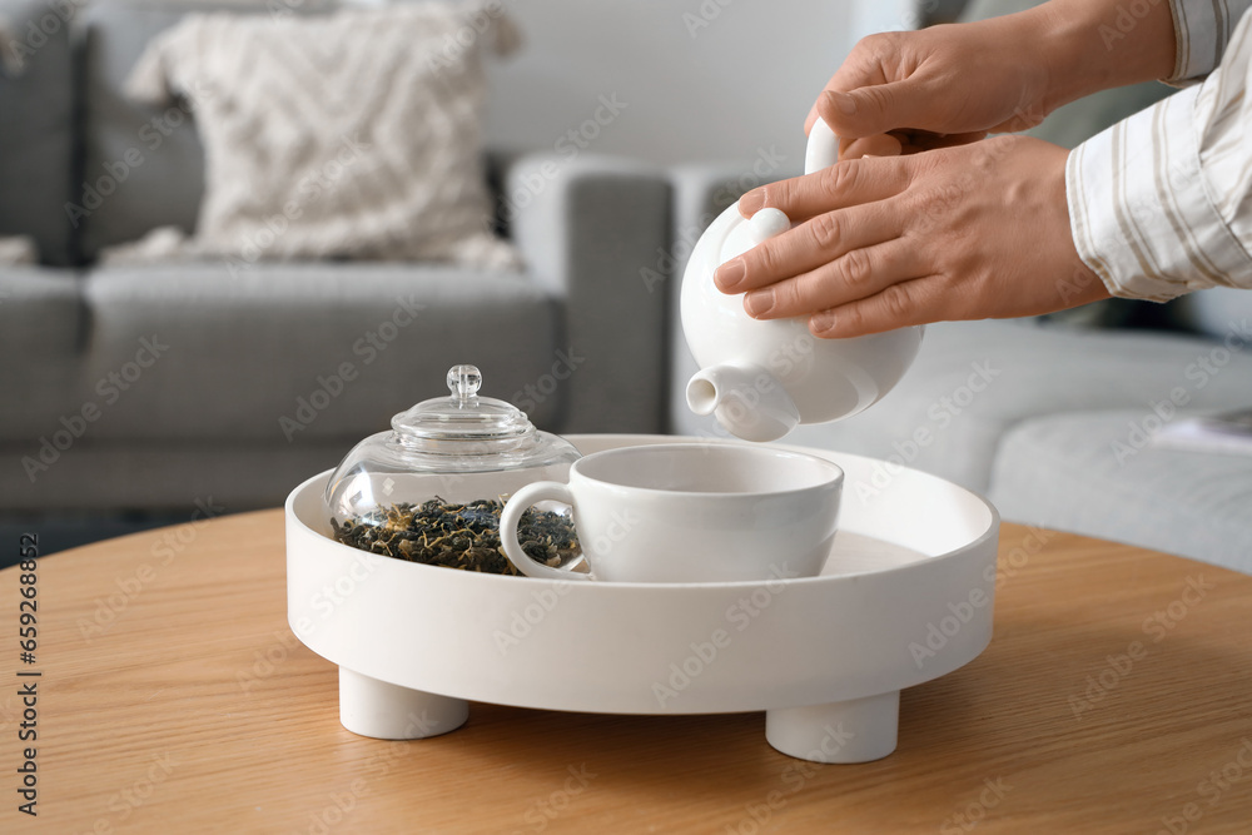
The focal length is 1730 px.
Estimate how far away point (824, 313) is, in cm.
79.6
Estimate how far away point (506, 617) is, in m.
0.69
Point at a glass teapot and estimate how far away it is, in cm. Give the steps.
Position in the image: (452, 483)
Opposite edges: (324, 496), (567, 473)
Size in pixels = √((567 - 324)² + (496 - 473)²) = 244 px
Physical size ≈ 11.4 cm
Distance from the camera = focal length · physical size / size in pixels = 1730 · 11.4 / 244 = 80.8 cm
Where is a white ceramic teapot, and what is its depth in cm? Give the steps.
Position in the image: (776, 349)
Opposite edges: (724, 212), (811, 422)
Size in pixels = √((811 - 724)² + (422 - 212)²) = 227 px
Physical size ≈ 10.6 cm
Distance from the camera = focal length · physical size / size in pixels = 1730 · 10.6 / 227 = 80.8 cm
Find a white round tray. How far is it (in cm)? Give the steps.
Position in the image: (662, 631)
Opposite edges: (297, 636), (988, 611)
Size in pixels = √((988 - 297)² + (636 - 611)²) = 691 px
Physical size ≈ 28.0 cm
Distance from the camera = focal length · physical size / size in pixels = 1730 · 28.0 / 691 = 70.1 cm
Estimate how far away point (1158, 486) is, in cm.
114.1
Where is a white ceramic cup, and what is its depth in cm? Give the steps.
Position in the image: (690, 513)
Opposite edges: (500, 521), (838, 508)
Size in pixels = √((838 - 500)² + (521 - 508)²) = 338 px
Physical size ≈ 14.5 cm
Distance from the camera = focal length · physical size / size in pixels = 1730 · 14.5 / 338 = 74.2 cm
